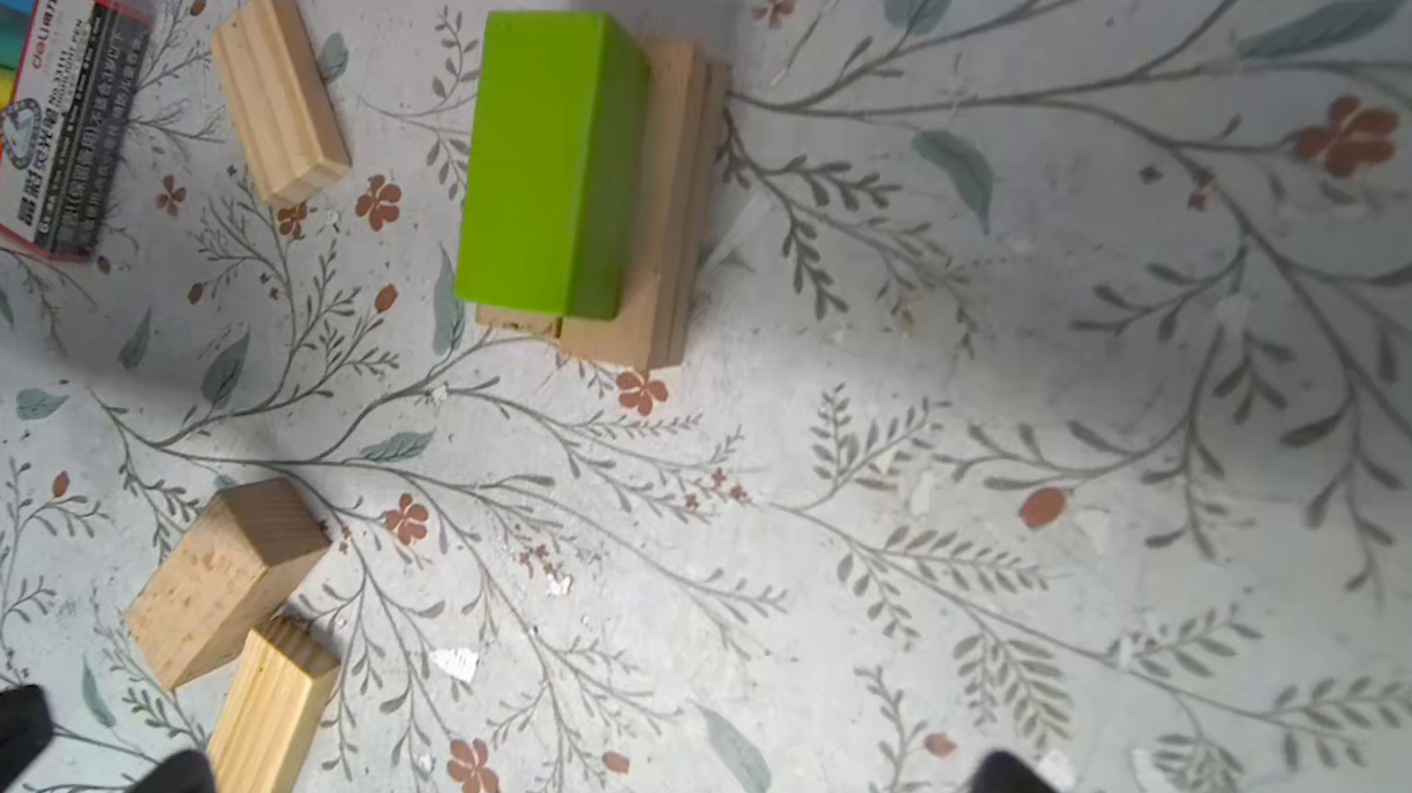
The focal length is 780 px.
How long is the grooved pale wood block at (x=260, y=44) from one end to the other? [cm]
6.3 cm
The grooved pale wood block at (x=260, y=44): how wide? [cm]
3.3 cm
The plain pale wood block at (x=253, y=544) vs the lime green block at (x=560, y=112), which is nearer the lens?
The lime green block
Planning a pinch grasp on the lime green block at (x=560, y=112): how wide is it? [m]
0.038 m
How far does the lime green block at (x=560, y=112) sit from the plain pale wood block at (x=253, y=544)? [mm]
158 mm
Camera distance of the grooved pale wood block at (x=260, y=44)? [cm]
25.2 cm
